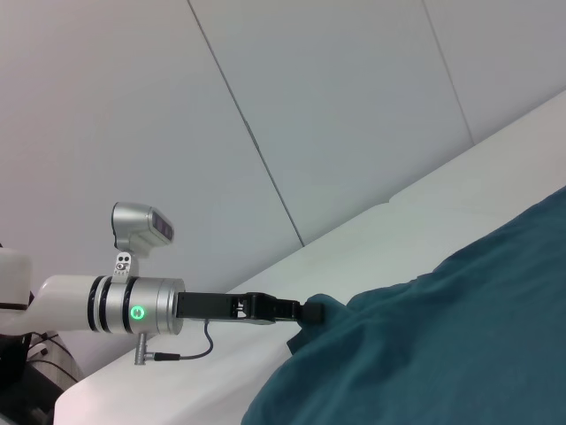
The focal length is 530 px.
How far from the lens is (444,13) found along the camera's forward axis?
0.951 meters

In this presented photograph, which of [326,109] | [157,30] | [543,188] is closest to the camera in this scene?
[543,188]

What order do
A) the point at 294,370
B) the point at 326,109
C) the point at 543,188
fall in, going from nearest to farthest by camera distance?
the point at 294,370
the point at 543,188
the point at 326,109

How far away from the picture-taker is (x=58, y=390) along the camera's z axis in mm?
2085

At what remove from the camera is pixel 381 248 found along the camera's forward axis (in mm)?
750

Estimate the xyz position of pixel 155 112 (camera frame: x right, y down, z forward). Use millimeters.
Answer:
(-200, -153, 810)

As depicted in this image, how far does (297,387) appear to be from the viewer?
48.4 cm

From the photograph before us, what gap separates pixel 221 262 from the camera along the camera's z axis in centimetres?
88.0

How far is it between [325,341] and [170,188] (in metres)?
0.416

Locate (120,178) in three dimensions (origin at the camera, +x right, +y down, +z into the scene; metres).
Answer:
(-0.251, -0.054, 0.806)

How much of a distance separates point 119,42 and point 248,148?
0.243 m

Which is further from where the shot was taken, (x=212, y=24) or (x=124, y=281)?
(x=212, y=24)

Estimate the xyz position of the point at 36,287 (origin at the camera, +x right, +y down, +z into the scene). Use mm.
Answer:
(-365, 106, 787)

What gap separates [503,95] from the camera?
102.0 cm

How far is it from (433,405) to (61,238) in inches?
23.51

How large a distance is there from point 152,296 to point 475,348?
294 millimetres

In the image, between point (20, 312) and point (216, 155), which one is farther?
point (216, 155)

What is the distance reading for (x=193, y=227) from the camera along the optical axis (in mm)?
856

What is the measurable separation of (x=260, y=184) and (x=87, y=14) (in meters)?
0.353

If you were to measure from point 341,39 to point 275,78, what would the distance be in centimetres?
13.3

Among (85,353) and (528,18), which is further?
(528,18)

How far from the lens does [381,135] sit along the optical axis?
0.946 m

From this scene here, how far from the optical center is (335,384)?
18.68 inches
